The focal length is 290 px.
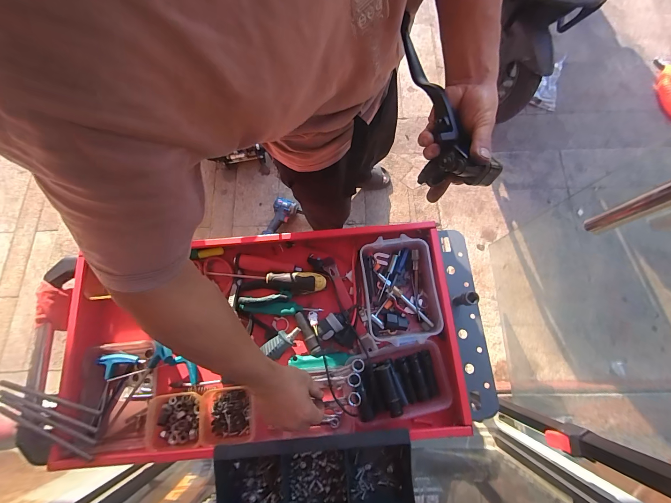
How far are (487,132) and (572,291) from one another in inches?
47.07

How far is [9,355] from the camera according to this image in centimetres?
107.5

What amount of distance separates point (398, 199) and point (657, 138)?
1146mm

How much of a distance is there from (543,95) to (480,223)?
2.300 ft

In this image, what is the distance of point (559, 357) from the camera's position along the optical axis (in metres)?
1.125

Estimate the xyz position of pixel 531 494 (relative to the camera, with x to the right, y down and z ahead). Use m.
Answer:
(0.438, 0.543, 0.653)

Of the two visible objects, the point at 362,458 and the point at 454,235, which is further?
the point at 454,235

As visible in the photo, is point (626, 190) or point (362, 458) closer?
point (362, 458)

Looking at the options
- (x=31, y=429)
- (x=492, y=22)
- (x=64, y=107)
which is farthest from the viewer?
(x=31, y=429)

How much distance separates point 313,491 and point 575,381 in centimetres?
111.2

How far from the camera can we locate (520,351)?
1.103 m

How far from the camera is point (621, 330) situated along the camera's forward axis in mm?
1143

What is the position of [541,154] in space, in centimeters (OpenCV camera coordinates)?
(91.1, -43.0, 129.3)

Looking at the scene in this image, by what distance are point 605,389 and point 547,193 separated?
781 millimetres

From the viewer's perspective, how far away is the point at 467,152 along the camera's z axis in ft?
1.129

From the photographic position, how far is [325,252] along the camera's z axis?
1.876 ft

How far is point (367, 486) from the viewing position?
18.76 inches

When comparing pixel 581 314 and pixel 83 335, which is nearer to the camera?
pixel 83 335

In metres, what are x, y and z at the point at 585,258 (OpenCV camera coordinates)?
(1.010, 0.029, 1.184)

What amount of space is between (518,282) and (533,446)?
61.3 centimetres

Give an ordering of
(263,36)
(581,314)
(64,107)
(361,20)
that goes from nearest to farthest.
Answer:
(64,107), (263,36), (361,20), (581,314)

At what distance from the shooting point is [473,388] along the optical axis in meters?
0.511

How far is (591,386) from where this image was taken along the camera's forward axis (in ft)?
3.478
